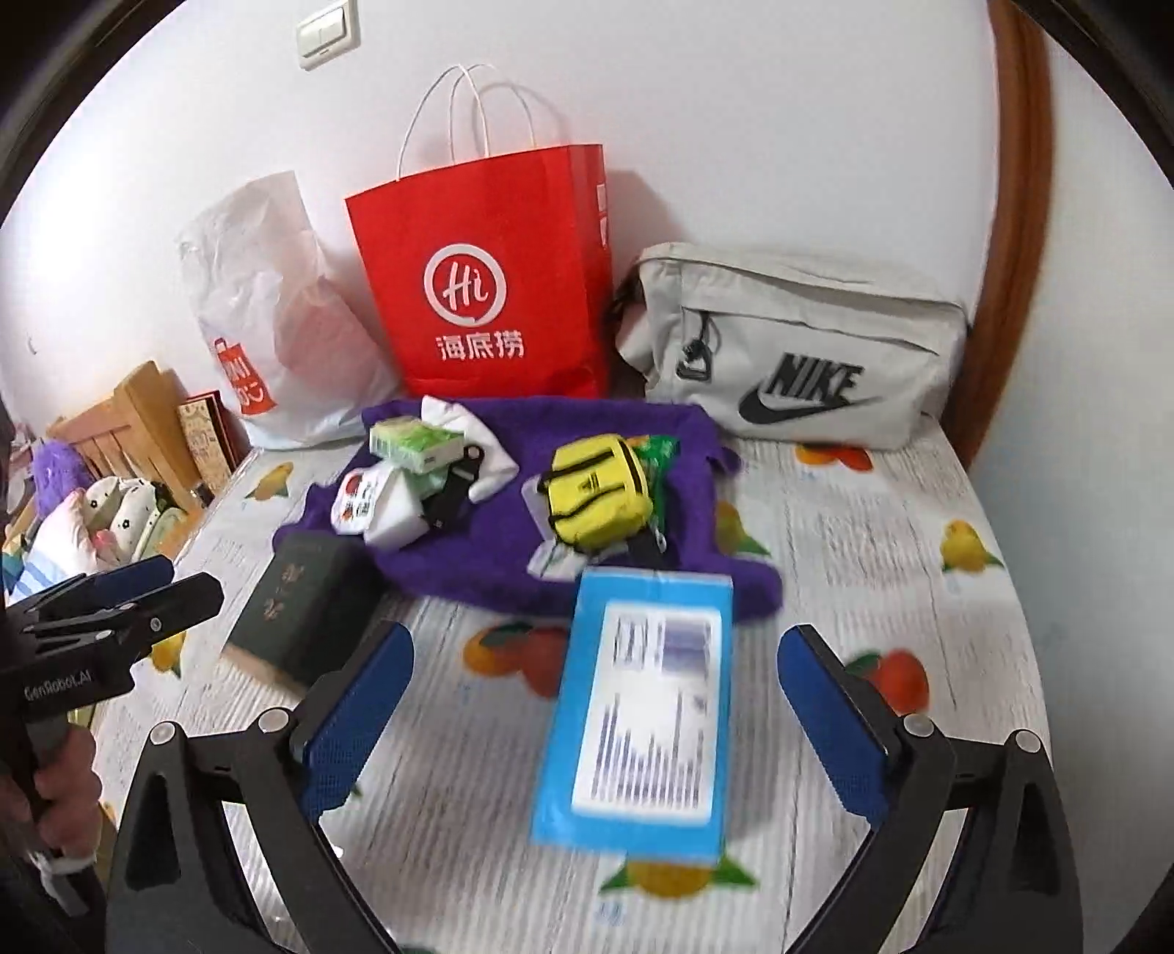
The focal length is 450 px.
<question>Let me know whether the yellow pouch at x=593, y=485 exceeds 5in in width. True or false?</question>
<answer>False</answer>
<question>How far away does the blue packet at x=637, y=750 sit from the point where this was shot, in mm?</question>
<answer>Approx. 187mm</answer>
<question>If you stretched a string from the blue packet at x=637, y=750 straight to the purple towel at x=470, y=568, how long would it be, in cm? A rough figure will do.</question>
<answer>Approx. 17cm</answer>
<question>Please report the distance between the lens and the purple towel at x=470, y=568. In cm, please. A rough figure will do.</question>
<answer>Approx. 30cm</answer>
